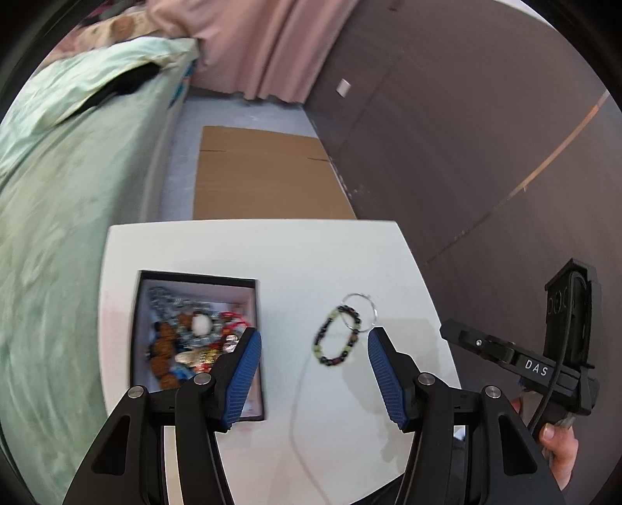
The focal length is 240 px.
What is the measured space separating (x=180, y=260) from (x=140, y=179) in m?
0.280

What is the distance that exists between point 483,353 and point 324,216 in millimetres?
892

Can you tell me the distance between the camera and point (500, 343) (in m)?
0.132

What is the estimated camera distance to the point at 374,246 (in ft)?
1.158

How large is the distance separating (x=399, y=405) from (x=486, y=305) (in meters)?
0.659

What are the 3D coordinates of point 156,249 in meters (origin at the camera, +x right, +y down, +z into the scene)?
(-0.175, -0.023, 0.225)

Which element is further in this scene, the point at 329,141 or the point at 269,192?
the point at 329,141

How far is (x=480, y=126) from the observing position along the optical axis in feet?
1.555

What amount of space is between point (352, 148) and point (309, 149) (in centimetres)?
27.8

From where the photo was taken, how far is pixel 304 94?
1305 millimetres

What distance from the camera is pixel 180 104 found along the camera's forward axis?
81.6cm

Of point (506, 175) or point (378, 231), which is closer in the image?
point (378, 231)

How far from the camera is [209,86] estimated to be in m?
1.062

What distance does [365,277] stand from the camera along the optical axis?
1.048 feet

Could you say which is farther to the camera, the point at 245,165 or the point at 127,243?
the point at 245,165

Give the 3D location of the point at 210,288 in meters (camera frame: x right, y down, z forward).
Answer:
(-0.087, 0.015, 0.191)

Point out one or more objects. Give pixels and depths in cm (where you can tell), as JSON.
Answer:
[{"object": "white table", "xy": [271, 253], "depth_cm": 28.3}, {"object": "thin wire ring", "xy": [359, 312]}, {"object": "beaded bracelet", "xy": [337, 337]}, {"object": "black box", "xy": [196, 338], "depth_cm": 18.0}]

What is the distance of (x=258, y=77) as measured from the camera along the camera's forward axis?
106.7 cm
